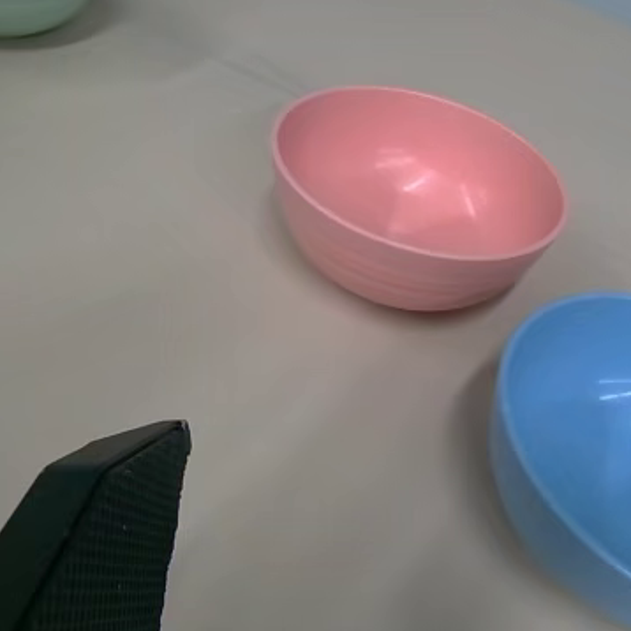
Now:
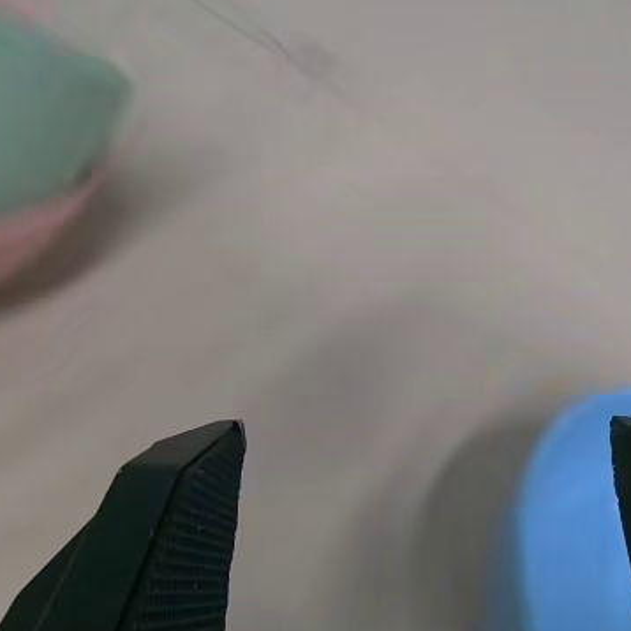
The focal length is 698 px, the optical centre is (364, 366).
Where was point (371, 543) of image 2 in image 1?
[367, 434]
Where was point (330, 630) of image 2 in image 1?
[333, 493]
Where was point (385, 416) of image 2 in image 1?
[381, 345]
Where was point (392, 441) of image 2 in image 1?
[387, 362]
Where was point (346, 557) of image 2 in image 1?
[346, 443]
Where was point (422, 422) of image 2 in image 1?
[413, 347]
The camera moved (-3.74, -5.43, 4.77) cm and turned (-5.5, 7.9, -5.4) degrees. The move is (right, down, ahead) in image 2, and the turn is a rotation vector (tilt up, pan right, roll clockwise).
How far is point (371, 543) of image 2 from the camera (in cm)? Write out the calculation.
In image 1: (367, 434)
Lens distortion: small
With the camera's turn undone = (367, 434) rotated by (5.5, -7.9, 5.4) degrees = (267, 363)
Parallax in y = 363 - 543 = -180 px
Pixels from centre = 363 - 366 = -3 px
Depth = (focal length * move down - pixels from centre * move ahead) / parallax = (698 * (-5.43) - (-3) * 4.77) / (-180) = (-3790.14 - (-14.31)) / (-180) = -3775.83 / (-180) = 21.0 cm
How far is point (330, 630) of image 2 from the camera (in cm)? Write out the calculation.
In image 1: (333, 493)
Lens distortion: small
With the camera's turn undone = (333, 493) rotated by (5.5, -7.9, 5.4) degrees = (228, 418)
Parallax in y = 418 - 630 = -212 px
Pixels from centre = 418 - 366 = 52 px
Depth = (focal length * move down - pixels from centre * move ahead) / parallax = (698 * (-5.43) - 52 * 4.77) / (-212) = (-3790.14 - 248.04) / (-212) = -4038.18 / (-212) = 19.0 cm
